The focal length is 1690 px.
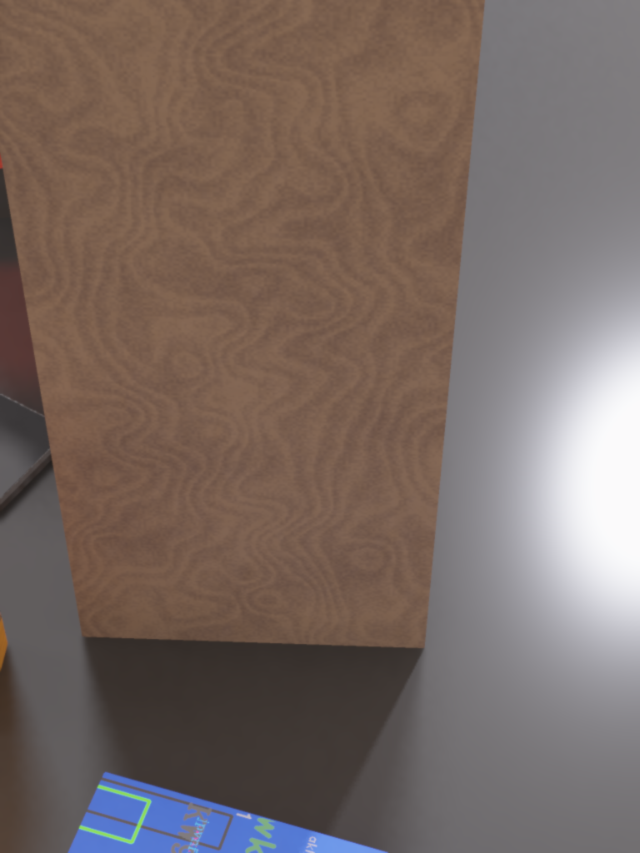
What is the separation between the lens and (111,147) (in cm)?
61.9

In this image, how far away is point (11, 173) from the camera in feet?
2.067

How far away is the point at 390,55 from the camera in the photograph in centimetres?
58.5

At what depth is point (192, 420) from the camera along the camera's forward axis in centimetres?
72.9

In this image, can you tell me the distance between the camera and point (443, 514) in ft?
2.979

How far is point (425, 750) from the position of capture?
81.0 centimetres

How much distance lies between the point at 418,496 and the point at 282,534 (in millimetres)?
69

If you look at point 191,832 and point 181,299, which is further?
point 191,832

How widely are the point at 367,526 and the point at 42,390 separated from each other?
164mm

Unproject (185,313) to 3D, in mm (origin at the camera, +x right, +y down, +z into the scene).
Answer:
(-54, -46, 681)

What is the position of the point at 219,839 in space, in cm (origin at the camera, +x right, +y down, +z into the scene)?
(-4.5, 18.4, 74.9)

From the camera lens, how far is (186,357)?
27.56 inches

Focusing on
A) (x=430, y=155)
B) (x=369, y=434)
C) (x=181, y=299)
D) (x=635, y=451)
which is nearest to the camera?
(x=430, y=155)

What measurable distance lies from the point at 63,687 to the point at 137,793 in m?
0.089

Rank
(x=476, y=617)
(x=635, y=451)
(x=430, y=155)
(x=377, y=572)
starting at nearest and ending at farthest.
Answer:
(x=430, y=155), (x=377, y=572), (x=476, y=617), (x=635, y=451)

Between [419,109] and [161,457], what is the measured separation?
22.1 centimetres

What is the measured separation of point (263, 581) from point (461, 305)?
276 mm

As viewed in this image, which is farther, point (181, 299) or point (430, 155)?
point (181, 299)

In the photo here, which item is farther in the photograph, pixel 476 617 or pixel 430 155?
pixel 476 617

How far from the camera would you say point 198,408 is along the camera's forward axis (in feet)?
2.372

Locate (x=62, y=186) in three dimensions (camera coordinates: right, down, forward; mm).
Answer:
(-97, -90, 634)

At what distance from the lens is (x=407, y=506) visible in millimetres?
767

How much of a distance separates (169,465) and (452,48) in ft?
0.825
